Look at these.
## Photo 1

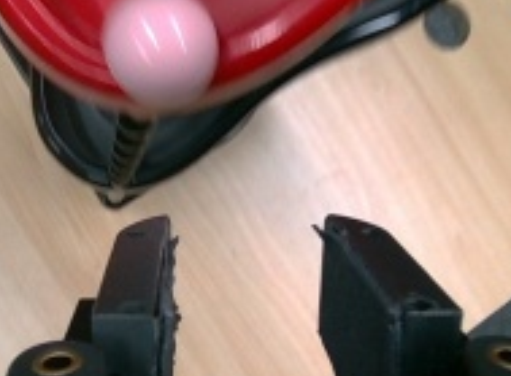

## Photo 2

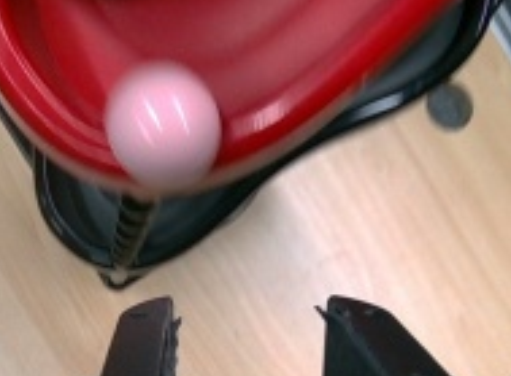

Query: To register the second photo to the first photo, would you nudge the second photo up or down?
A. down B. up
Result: B
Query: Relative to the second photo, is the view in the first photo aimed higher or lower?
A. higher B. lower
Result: B
